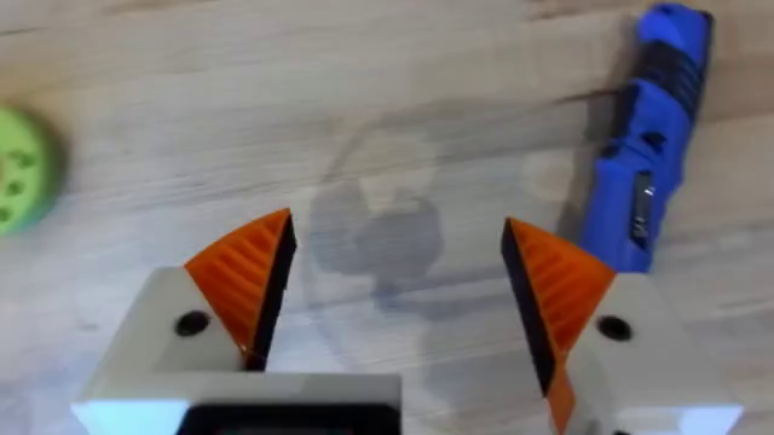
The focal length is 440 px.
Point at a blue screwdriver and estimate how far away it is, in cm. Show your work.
Position in the image: (643, 150)
Opposite edges: (610, 126), (686, 149)
Apparent size = sqrt((686 - 610)^2 + (149 - 126)^2) = 79 px
True size: about 4.9 cm
Depth = focal length * true size / apparent size = 440 * 4.9 / 79 = 27.3 cm
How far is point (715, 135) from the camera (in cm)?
31.6
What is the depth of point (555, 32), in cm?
30.9
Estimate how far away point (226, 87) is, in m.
0.307
